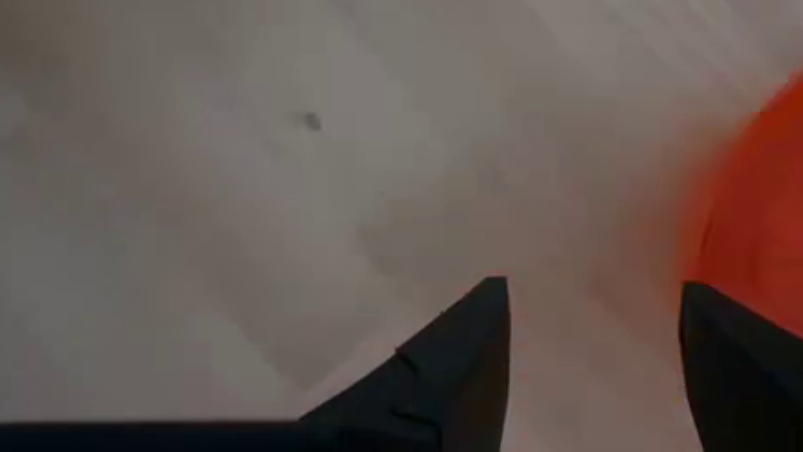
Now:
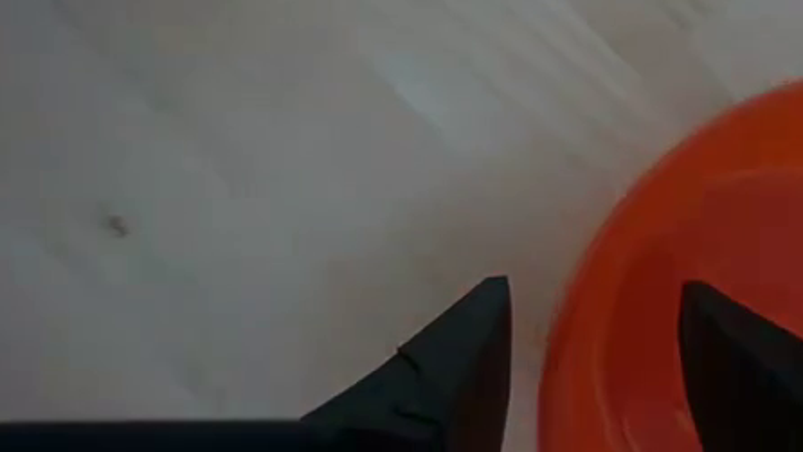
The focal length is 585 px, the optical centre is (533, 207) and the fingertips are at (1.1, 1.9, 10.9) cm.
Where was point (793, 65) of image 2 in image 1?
out of view
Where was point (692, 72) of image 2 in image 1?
[785, 22]
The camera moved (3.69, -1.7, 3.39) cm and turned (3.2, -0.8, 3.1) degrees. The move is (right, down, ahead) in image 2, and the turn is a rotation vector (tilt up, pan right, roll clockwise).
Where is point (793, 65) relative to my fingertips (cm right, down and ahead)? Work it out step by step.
Same point in image 1: out of view, so can't triangulate
Depth by eye ≈ 14.6 cm
Right of the camera = (x - centre x) * depth / focal length = (793 - 533) * 14.6 / 585 = 6.5 cm
Down from the camera = (y - centre y) * depth / focal length = (65 - 207) * 14.6 / 585 = -3.5 cm
Offset = (right, down, depth) - fingertips = (6.5, -3.5, 14.6) - (1.1, 1.9, 10.9) = (5.4, -5.4, 3.7) cm
Would the fingertips close on that exact spot? no
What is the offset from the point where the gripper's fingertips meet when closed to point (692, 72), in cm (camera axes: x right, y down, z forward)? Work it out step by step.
Same point in image 1: (785, 22)
Lens distortion: small
Without the rotation = (785, 22) rotated by (-3.2, 0.8, -3.1) degrees = (781, 43)
Shift in x = 781 - 692 = 89 px
Pixels from centre = 781 - 533 = 248 px
Depth = (focal length * move right - pixels from centre * move ahead) / shift = (585 * 3.69 - 248 * 3.39) / 89 = (2158.65 - 840.72) / 89 = 1317.93 / 89 = 14.8 cm
Right of the camera = (x - centre x) * depth / focal length = (692 - 533) * 14.8 / 585 = 4.0 cm
Down from the camera = (y - centre y) * depth / focal length = (72 - 207) * 14.8 / 585 = -3.4 cm
Offset = (right, down, depth) - fingertips = (4.0, -3.4, 14.8) - (1.1, 1.9, 10.9) = (2.9, -5.3, 3.9) cm
Would the fingertips close on that exact spot? no
